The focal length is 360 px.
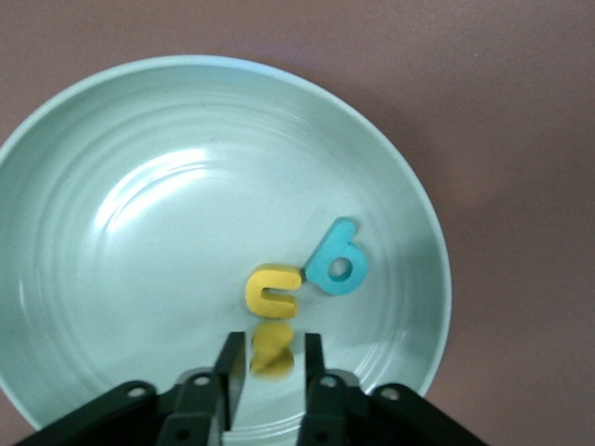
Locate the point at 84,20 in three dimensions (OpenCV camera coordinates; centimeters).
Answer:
(-8.9, -8.4, 14.6)

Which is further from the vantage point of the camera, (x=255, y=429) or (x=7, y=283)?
(x=255, y=429)

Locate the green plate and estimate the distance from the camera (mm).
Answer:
(140, 241), 164 mm

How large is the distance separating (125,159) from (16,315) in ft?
0.282

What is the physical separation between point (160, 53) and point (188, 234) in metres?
0.078

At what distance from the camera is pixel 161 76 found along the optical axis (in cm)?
13.1

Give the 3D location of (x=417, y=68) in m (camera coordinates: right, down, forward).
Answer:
(0.049, -0.064, 0.147)

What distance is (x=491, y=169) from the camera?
0.156 m

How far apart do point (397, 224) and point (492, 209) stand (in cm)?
4.7

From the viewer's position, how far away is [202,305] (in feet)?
0.563

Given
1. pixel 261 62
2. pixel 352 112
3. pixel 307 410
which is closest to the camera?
pixel 307 410

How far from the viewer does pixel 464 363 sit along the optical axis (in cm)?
18.0

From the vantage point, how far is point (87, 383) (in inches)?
6.93

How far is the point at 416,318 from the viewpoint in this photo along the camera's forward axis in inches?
6.16

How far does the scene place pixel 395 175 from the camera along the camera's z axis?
0.448 ft

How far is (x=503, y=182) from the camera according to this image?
158 mm

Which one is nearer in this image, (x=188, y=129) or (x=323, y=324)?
(x=188, y=129)

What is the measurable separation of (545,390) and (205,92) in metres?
0.216
